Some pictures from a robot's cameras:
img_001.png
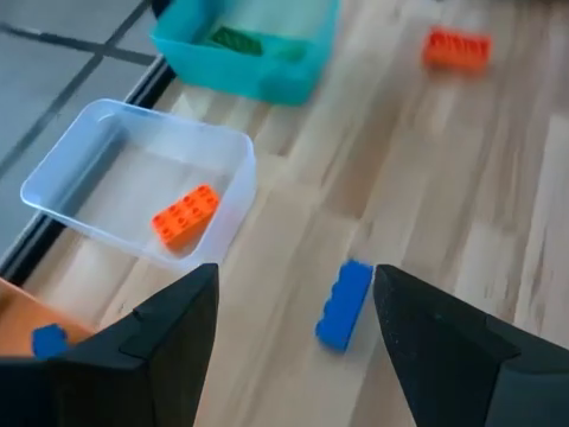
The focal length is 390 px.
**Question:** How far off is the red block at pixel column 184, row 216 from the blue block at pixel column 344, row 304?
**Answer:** The direct distance between the blue block at pixel column 344, row 304 and the red block at pixel column 184, row 216 works out to 6.4 in.

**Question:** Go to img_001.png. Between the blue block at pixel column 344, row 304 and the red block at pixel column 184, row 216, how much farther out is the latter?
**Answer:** Along the optical axis, the red block at pixel column 184, row 216 lies beyond the blue block at pixel column 344, row 304 by 2.6 in.

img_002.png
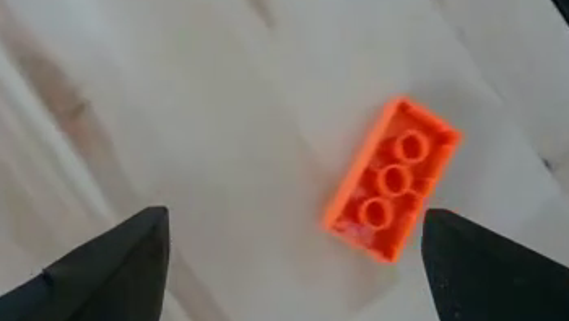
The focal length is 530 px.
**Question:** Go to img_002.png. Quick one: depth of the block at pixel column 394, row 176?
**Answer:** Measured from the camera, the block at pixel column 394, row 176 is 9.1 in away.

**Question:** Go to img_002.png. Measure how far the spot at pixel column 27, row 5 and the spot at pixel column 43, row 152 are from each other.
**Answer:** Taking depth into account, the spot at pixel column 27, row 5 and the spot at pixel column 43, row 152 are 2.7 in apart.

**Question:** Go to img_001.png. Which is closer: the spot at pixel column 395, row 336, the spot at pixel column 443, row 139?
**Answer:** Out of the spot at pixel column 395, row 336 and the spot at pixel column 443, row 139, closest to the camera is the spot at pixel column 395, row 336.

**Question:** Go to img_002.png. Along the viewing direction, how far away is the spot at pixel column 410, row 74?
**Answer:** The photo places the spot at pixel column 410, row 74 at a depth of 10.3 in.

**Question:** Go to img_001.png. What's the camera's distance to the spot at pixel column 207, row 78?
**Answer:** The camera sees the spot at pixel column 207, row 78 at a depth of 17.2 in.

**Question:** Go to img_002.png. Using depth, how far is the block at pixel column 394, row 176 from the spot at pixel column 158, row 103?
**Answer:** The straight-line distance between the block at pixel column 394, row 176 and the spot at pixel column 158, row 103 is 4.4 in.

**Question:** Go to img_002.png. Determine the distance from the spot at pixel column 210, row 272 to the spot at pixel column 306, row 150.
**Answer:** The spot at pixel column 210, row 272 and the spot at pixel column 306, row 150 sit about 2.9 in from each other.

